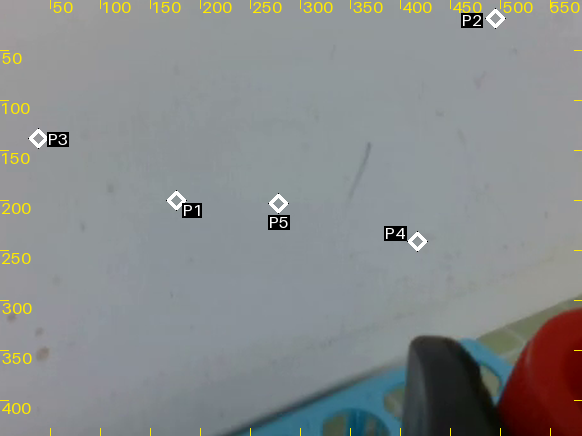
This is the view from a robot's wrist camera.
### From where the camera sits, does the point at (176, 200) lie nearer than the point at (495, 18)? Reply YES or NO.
YES

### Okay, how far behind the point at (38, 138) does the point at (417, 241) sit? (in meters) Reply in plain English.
Approximately 0.133 meters.

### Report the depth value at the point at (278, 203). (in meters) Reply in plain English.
Roughly 0.320 meters from the viewpoint.

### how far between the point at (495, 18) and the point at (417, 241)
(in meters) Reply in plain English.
It's about 0.110 meters.

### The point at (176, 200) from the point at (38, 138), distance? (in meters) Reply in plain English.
~0.060 meters

